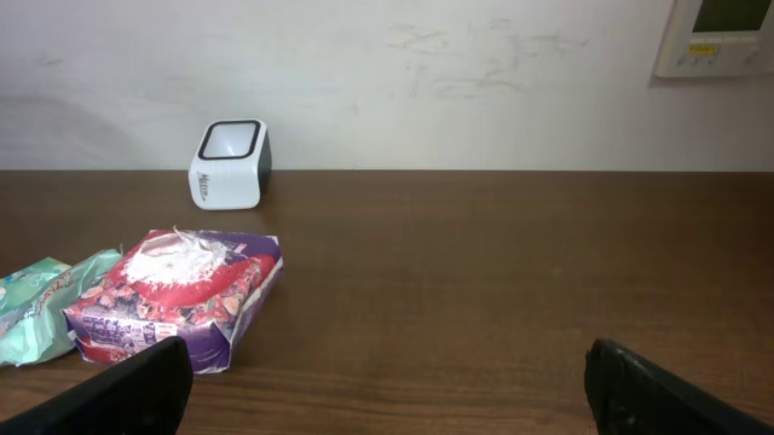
Question: Work out how far left or right the pale green packet seen at [36, 340] is from the claw.
1: left 10.0 inches
2: right 10.0 inches
Answer: 1

Question: In the approach direction, what's the distance between the fingertips and the pale green packet seen at [36, 340]?
1: 3.4 inches
2: 9.6 inches
3: 5.7 inches
4: 16.0 inches
Answer: 3

